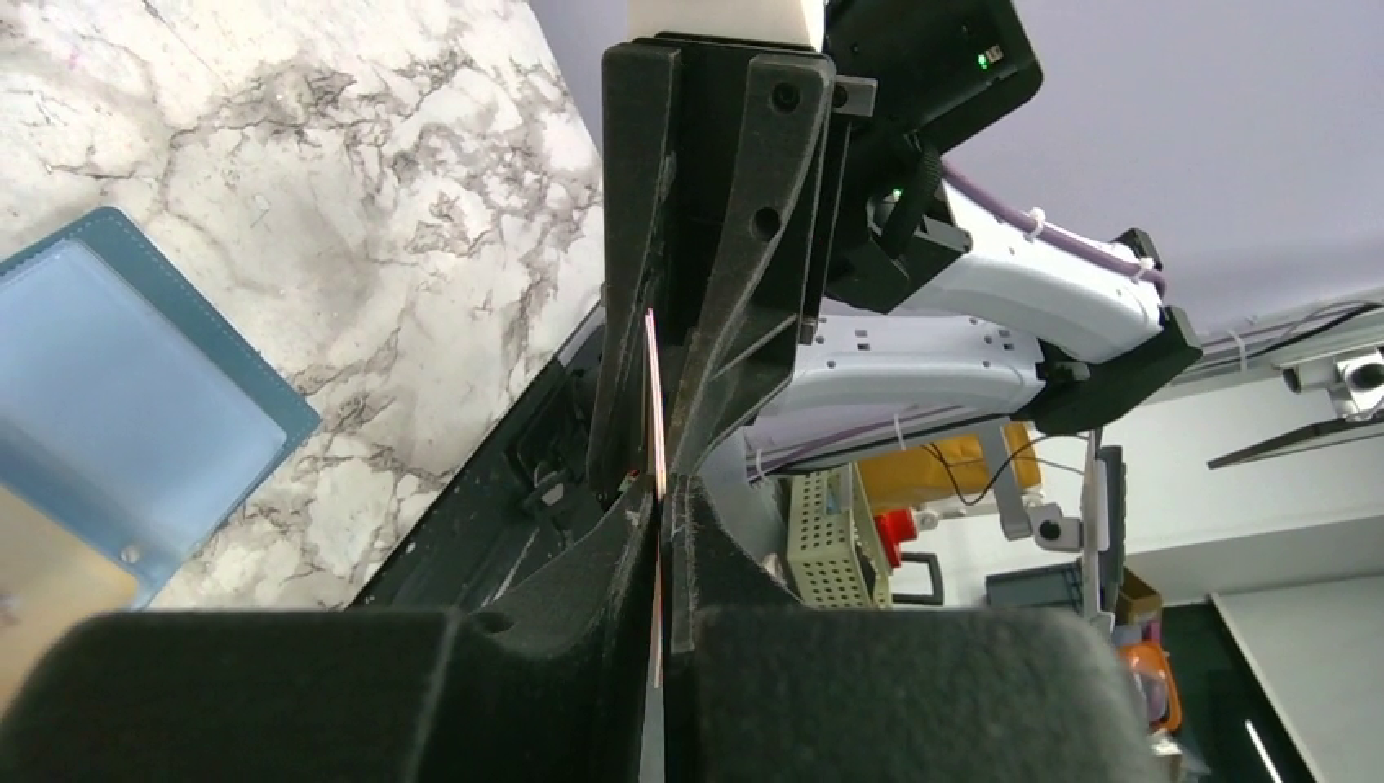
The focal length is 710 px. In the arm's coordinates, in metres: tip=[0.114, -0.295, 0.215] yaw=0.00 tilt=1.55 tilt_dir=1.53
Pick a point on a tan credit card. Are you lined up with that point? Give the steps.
Tan credit card: pixel (64, 586)
Spot straight below the gripper: (80, 636)
Offset right in the picture ~ -0.014 m
Offset up in the picture ~ 0.009 m
Picture right, in the arm's axes = (cos(yaw), sin(yaw)) = (cos(0.00), sin(0.00)) = (1.000, 0.000)
Picture up, in the arm's axes = (-sin(yaw), cos(yaw)) = (0.000, 1.000)
Move = offset right * picture right + offset up * picture up = -0.014 * (1.000, 0.000) + 0.009 * (0.000, 1.000) = (-0.014, 0.009) m
New position = tip + move = (0.114, -0.295) + (-0.014, 0.009) = (0.100, -0.286) m
Distance to move = sqrt((-0.014)**2 + 0.009**2) = 0.017 m
Lined up (within 0.02 m)? 0.017 < 0.02, so yes
